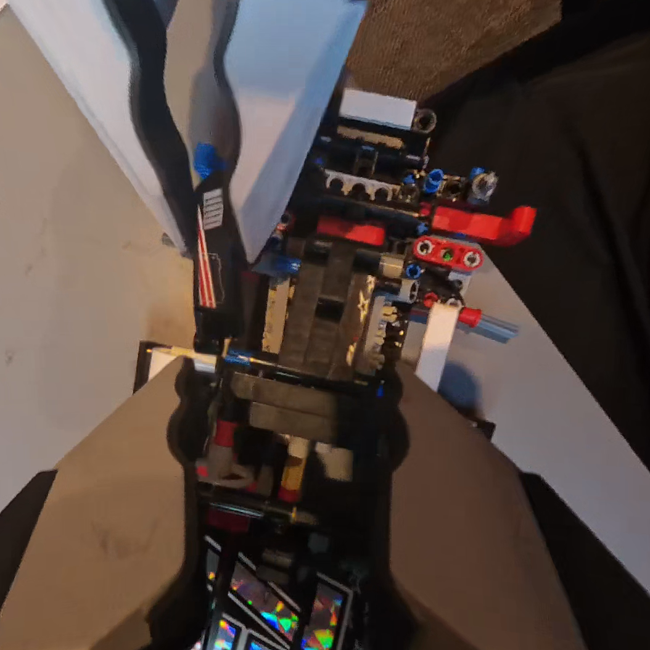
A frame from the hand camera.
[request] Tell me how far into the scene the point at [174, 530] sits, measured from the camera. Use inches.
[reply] 2.9 inches
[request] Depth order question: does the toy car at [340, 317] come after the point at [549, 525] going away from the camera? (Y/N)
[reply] Y
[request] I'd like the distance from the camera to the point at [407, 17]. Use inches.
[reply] 35.9 inches
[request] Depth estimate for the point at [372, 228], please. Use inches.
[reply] 6.8 inches
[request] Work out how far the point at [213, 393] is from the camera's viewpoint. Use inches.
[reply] 5.9 inches
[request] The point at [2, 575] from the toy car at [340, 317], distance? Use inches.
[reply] 4.4 inches
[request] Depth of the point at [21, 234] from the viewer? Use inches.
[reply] 8.1 inches
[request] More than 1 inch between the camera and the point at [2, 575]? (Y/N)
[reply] Y
